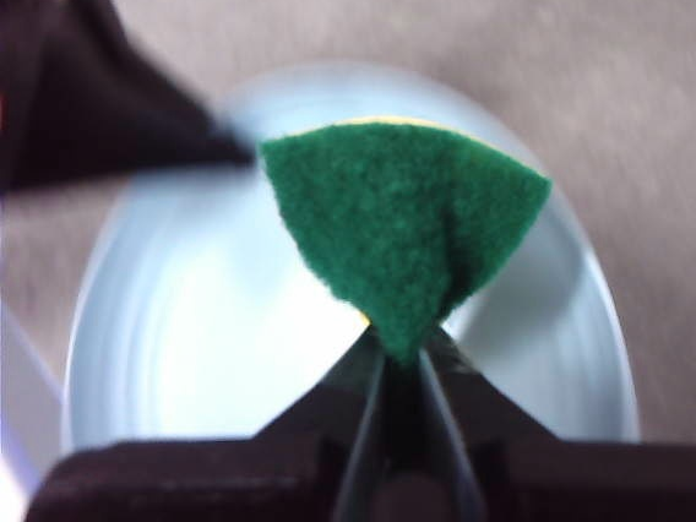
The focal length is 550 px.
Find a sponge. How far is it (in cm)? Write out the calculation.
Pixel: (404, 212)
Edges: (320, 129), (485, 282)
Size in the image = sqrt((485 - 320)**2 + (282 - 129)**2) = 225 px
True size ~ 4.8 cm
Depth = focal length * true size / size in the image = 550 * 4.8 / 225 = 11.7 cm
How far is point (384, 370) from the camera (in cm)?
10.5
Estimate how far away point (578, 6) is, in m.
0.41
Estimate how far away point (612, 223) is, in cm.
33.4
